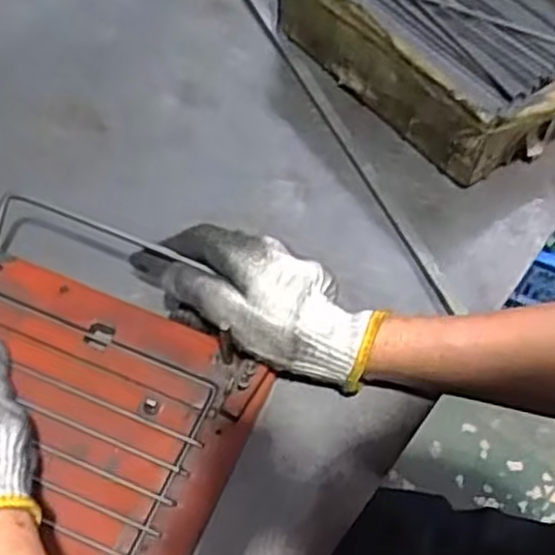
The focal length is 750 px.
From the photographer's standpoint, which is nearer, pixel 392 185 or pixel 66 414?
pixel 66 414

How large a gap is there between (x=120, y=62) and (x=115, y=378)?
0.29 meters

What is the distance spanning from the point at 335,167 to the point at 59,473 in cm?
30.3

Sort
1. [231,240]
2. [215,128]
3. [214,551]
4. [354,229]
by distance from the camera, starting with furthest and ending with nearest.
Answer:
[215,128], [354,229], [231,240], [214,551]

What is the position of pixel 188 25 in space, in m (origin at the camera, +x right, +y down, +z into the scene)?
(-0.077, -0.212, 0.678)

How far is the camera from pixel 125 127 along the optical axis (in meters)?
0.60

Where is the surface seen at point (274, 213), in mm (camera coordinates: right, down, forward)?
(-3, -45, 563)

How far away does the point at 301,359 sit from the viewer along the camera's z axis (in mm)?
452

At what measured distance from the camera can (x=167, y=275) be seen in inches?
18.80

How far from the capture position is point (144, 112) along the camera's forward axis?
2.015ft

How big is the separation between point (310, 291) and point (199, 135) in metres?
0.20

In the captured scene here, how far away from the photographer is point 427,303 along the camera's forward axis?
52.8cm

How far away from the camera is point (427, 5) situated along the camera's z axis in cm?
61.9

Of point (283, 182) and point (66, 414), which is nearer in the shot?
point (66, 414)

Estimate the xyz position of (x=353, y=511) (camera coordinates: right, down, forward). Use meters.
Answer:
(0.048, 0.147, 0.452)

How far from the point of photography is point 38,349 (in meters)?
0.48

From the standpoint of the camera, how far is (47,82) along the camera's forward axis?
0.61 m

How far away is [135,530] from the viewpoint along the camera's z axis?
0.42 m

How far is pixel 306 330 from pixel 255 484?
0.10 meters

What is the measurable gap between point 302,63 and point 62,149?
0.20 meters

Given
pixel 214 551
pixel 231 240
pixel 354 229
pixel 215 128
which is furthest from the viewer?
pixel 215 128

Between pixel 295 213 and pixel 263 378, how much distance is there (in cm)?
15.1

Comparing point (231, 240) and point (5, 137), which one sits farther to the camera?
point (5, 137)
